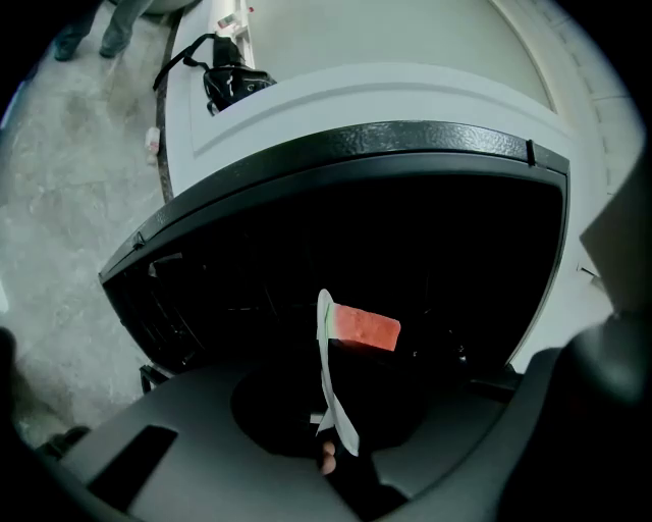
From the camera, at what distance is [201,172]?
42.6cm

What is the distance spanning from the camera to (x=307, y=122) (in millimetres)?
312

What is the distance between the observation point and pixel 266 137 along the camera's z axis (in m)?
0.347
